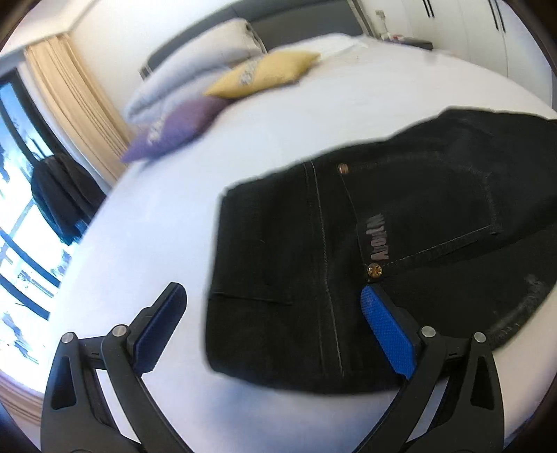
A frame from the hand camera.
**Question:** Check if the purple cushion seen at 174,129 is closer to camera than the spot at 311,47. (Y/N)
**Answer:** Y

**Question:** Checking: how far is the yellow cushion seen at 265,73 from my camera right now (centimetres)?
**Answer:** 66.6 cm

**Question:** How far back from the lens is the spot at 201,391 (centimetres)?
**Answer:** 15.6 cm

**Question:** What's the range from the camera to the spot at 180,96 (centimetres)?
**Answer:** 112.9 cm

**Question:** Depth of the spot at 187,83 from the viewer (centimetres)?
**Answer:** 109.7 cm

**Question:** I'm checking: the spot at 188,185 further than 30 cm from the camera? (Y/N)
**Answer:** Y

